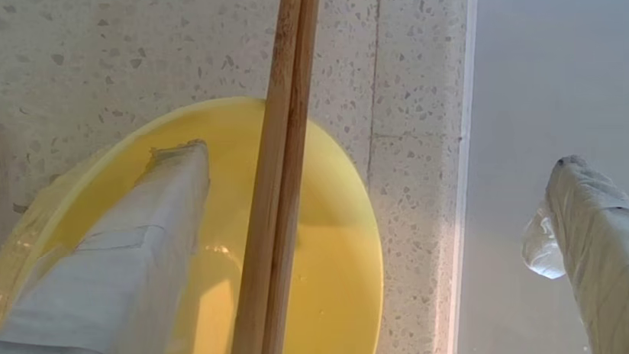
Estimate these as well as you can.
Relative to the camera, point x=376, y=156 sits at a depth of 0.26 m.
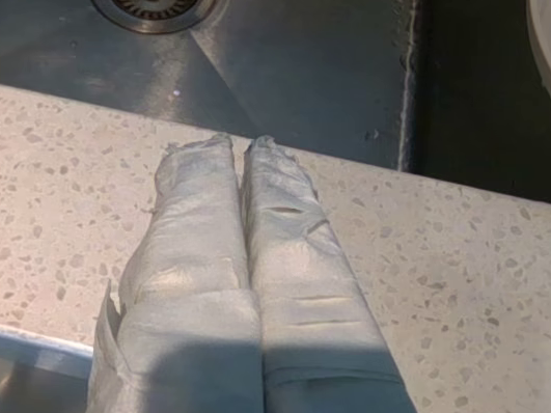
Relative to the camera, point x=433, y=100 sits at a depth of 0.54 m.
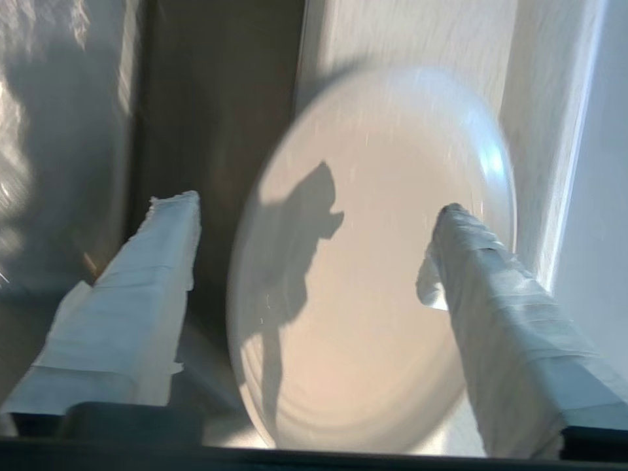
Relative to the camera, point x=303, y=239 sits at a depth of 0.20 m.
